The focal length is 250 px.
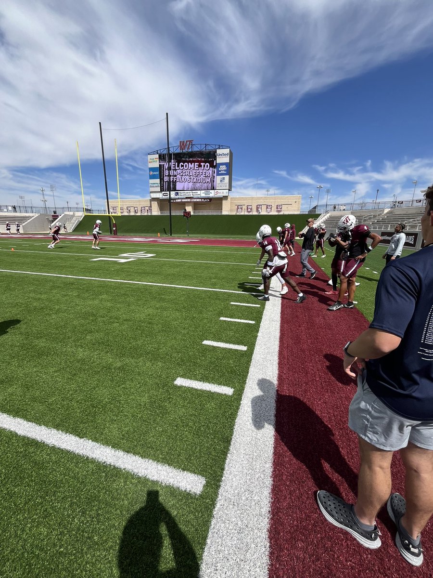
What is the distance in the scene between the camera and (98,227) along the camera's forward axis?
15516 mm

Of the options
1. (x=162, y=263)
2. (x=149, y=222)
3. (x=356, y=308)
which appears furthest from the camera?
(x=149, y=222)

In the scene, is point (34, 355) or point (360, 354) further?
point (34, 355)

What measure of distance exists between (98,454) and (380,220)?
39.1 metres

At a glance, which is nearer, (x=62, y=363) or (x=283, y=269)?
(x=62, y=363)

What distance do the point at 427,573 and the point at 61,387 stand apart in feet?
11.6

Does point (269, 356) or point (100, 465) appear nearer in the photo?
point (100, 465)

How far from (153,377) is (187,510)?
5.45 feet

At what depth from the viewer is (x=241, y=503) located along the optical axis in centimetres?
183

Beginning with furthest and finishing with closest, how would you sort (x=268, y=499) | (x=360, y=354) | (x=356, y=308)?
(x=356, y=308), (x=268, y=499), (x=360, y=354)

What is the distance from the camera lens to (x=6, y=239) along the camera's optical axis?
25.8 metres

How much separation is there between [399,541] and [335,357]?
2.48 meters

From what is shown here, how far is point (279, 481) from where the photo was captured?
200 cm

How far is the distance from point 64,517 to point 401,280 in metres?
2.54

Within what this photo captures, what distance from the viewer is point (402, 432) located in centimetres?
136

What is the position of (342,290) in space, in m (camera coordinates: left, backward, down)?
(-3.03, -6.02, 0.03)

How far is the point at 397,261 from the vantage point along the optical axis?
51.9 inches

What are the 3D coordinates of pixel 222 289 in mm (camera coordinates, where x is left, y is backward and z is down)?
(-182, -7555, 7)

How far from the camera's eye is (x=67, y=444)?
2250 millimetres

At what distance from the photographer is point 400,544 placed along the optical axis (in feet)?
5.22

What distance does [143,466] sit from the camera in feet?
6.73

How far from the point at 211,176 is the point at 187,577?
54.2 m

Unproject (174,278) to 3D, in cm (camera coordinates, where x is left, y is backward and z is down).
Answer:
(149, -882, -38)
